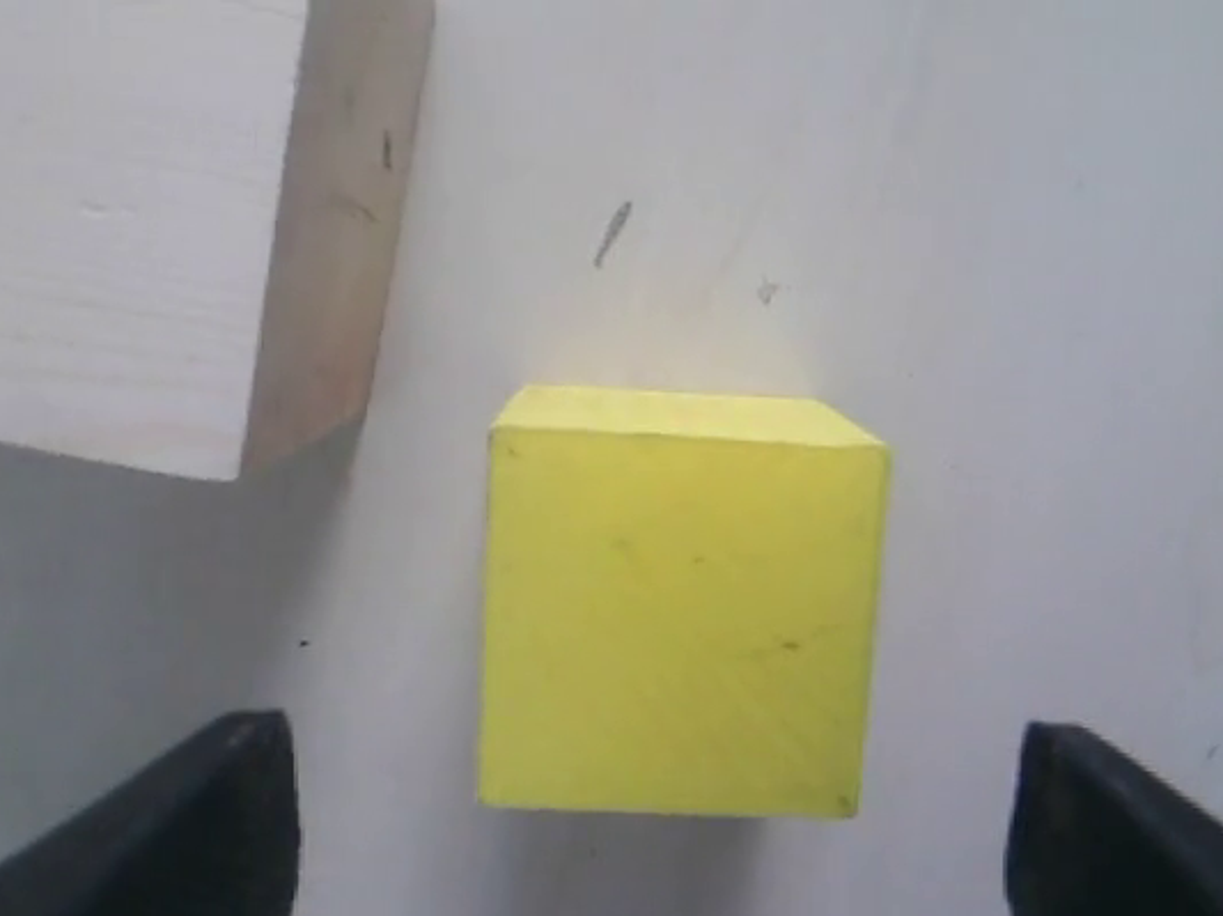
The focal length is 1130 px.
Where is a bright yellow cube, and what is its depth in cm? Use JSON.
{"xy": [684, 540], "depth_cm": 16.8}
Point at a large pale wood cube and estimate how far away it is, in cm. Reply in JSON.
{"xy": [168, 177], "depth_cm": 13.8}
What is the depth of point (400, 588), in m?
0.230
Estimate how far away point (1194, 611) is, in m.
0.237
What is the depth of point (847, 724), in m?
0.174
